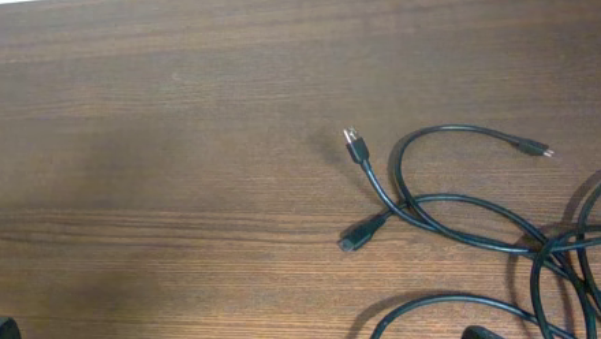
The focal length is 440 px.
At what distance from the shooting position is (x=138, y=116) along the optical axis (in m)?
0.483

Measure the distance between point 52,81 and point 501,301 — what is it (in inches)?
21.18

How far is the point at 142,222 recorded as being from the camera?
39.7 cm

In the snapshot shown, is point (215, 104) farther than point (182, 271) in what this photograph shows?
Yes

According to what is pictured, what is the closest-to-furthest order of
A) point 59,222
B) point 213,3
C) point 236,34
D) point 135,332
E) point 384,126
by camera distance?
point 135,332, point 59,222, point 384,126, point 236,34, point 213,3

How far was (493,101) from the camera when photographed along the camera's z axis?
47.9 centimetres

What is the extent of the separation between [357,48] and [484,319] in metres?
0.328

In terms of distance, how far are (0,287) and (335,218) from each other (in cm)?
30.5

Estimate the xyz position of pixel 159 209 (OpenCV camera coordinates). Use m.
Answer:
(-0.134, 0.038, 0.406)

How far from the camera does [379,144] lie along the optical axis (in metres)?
0.448

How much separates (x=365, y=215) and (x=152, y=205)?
197 millimetres

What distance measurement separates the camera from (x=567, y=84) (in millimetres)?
492

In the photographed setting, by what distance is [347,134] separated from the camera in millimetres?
381

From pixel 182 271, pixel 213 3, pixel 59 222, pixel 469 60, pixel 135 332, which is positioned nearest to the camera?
pixel 135 332

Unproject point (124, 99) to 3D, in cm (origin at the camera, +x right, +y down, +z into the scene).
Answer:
(-20.7, -8.3, 50.3)

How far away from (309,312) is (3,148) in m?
0.386

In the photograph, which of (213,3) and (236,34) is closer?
(236,34)

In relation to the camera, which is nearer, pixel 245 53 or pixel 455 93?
pixel 455 93

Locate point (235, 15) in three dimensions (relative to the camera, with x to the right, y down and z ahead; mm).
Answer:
(-88, -204, 591)

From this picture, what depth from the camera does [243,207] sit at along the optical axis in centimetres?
40.5

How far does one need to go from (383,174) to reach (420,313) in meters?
0.133

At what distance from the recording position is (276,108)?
48.3 cm

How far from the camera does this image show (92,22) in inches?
23.61
